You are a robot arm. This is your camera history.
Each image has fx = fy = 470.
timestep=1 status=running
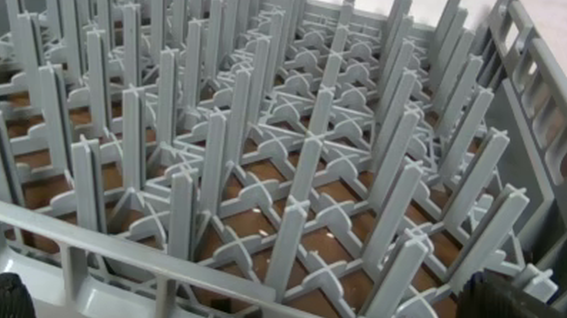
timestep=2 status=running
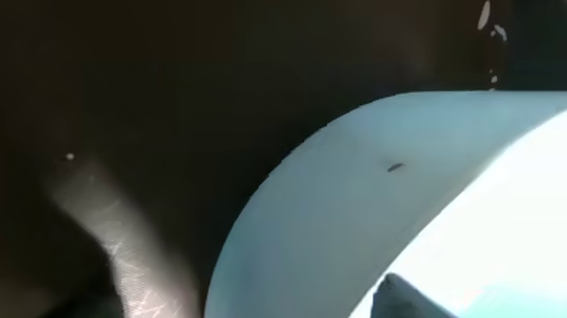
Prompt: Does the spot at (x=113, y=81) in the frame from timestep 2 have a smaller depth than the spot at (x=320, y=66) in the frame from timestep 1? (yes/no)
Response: yes

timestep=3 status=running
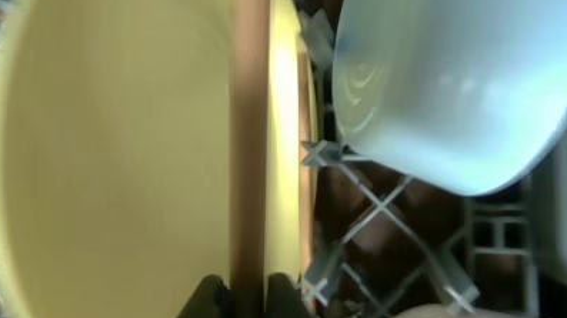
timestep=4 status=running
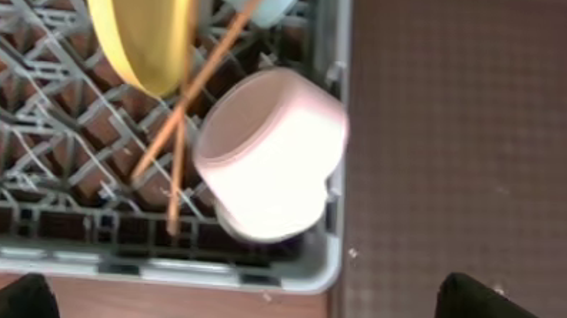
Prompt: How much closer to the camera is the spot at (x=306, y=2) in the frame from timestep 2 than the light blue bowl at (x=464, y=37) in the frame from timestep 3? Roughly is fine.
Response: 4 centimeters

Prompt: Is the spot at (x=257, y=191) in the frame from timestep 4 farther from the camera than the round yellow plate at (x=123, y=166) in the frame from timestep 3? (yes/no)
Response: yes

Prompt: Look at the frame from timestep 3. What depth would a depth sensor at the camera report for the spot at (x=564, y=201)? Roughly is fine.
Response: 20 centimeters

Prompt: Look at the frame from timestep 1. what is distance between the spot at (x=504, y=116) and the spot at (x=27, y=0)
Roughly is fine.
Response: 46 centimeters

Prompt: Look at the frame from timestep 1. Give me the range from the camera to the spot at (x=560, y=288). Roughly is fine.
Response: 28 centimeters

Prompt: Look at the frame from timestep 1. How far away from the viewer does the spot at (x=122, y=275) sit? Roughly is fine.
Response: 25 centimeters

